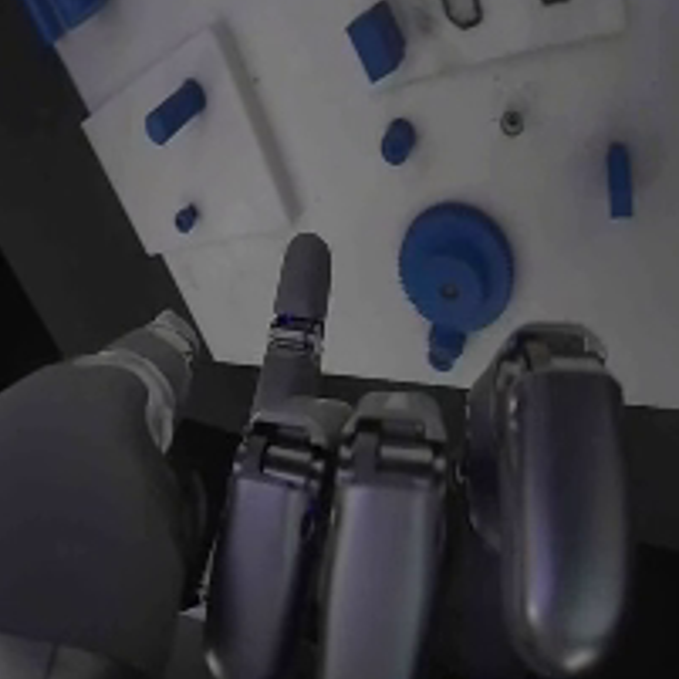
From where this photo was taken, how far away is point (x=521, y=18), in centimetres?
about 16.7 cm
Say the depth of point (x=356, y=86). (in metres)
about 0.222 m
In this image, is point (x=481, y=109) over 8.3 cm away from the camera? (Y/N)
Y
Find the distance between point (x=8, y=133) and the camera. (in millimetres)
about 369 mm
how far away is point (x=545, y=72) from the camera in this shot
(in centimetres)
about 18.1 cm
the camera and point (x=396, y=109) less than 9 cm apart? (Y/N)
N
